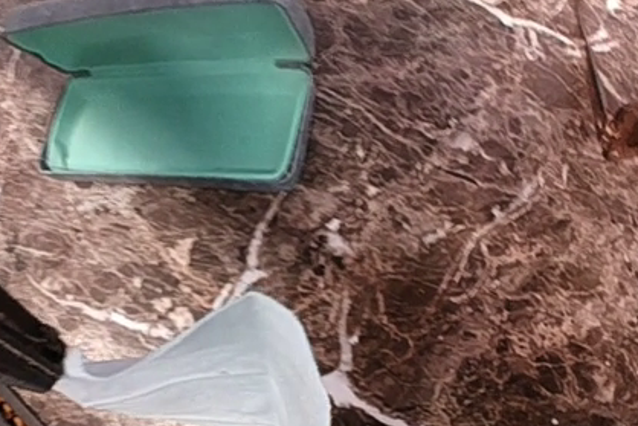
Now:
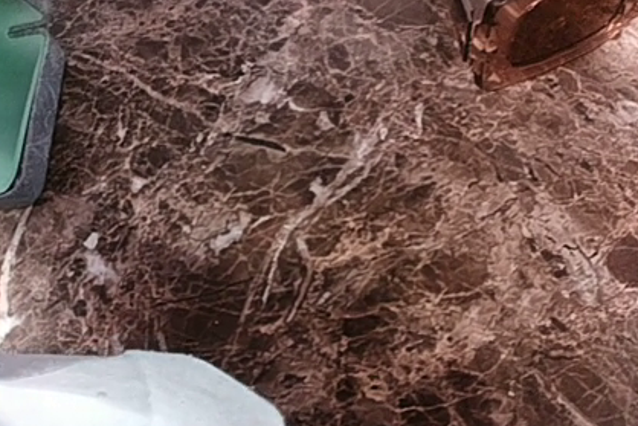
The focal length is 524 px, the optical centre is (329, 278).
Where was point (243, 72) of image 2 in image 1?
[450, 126]
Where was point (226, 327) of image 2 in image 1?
[428, 295]
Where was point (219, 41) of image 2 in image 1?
[432, 100]
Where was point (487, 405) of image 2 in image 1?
[591, 368]
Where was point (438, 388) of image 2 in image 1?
[561, 353]
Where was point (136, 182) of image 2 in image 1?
[371, 189]
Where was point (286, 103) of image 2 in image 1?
[479, 152]
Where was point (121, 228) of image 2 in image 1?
[358, 219]
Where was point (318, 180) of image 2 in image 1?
[497, 207]
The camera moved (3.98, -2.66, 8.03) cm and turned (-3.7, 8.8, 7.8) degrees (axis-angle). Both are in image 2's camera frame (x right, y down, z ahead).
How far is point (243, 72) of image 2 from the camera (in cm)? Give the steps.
Same point in image 1: (450, 126)
Lens distortion: too large to triangulate
Estimated depth ~ 16.8 cm
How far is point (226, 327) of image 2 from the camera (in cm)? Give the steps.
Same point in image 1: (428, 295)
Lens distortion: small
With the camera's turn undone = (428, 295) rotated by (3.7, -8.8, -7.8) degrees = (346, 253)
Disparity in x = 346 - 226 = 120 px
Pixels from centre = 346 - 329 = 17 px
Depth = (focal length * move right - pixels from centre * move ahead) / disparity = (524 * 3.98 - 17 * 8.03) / 120 = (2085.52 - 136.51) / 120 = 1949.01 / 120 = 16.2 cm
